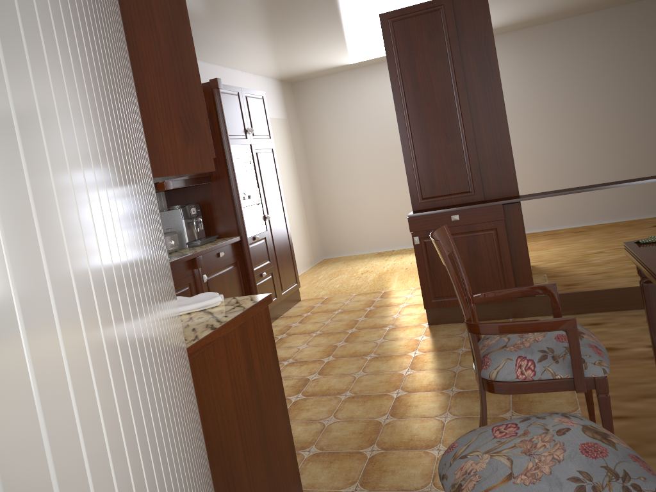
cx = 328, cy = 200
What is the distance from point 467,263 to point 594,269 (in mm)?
1589

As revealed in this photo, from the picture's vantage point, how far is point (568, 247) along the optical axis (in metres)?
5.73

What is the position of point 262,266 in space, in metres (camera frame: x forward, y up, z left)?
(4.75, -0.55, 0.55)

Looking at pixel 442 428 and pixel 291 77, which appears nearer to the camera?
pixel 442 428

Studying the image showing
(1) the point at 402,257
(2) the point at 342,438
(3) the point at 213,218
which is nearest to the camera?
(2) the point at 342,438

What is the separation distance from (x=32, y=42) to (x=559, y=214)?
7.21 m

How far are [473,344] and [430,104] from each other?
2.49 m

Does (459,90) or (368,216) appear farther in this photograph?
(368,216)

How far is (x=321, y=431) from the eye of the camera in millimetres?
2644

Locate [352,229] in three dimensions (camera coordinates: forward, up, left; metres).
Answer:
(7.72, -0.39, -0.33)

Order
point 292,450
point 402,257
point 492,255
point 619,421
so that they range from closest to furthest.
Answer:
point 292,450 < point 619,421 < point 492,255 < point 402,257

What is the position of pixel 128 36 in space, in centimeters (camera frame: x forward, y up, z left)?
(146, 42, 51)

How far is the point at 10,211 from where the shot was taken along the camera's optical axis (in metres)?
0.23

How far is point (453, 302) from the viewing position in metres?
3.84

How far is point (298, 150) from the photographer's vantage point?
7594 millimetres

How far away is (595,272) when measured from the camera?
4.60 m

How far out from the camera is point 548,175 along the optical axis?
22.6ft

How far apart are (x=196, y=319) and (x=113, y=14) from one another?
3.27 feet

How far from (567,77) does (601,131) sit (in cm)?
74

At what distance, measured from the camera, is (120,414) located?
1.26 feet

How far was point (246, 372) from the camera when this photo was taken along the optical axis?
172 cm

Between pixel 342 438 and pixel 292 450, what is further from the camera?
pixel 342 438

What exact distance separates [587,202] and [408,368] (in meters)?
4.52
